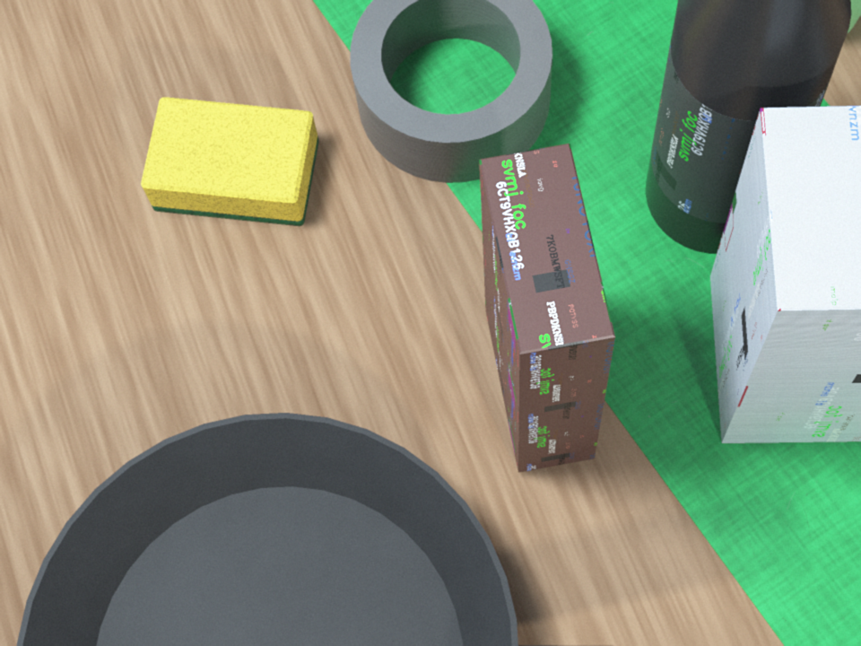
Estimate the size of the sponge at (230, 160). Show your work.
Real span: about 9.0 cm
Endpoints: (148, 152), (313, 169)
Span in pixels = sqrt((313 - 148)^2 + (169 - 152)^2) = 166 px
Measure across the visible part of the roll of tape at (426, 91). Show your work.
Real span: about 10.5 cm
Endpoints: (355, 91), (550, 91)
Span in pixels = 550 - 355 = 195 px
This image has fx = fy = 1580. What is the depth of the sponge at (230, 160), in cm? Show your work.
Depth = focal length * real span / span in pixels = 1580 * 9.0 / 166 = 85.7 cm
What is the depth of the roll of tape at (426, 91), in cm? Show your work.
Depth = focal length * real span / span in pixels = 1580 * 10.5 / 195 = 85.1 cm
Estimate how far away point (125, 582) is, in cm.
80.6
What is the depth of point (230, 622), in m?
0.80
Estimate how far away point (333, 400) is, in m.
0.84
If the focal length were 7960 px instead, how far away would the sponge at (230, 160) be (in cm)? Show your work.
Depth = focal length * real span / span in pixels = 7960 * 9.0 / 166 = 431.6 cm
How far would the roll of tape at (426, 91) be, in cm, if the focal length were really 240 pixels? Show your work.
Depth = focal length * real span / span in pixels = 240 * 10.5 / 195 = 12.9 cm
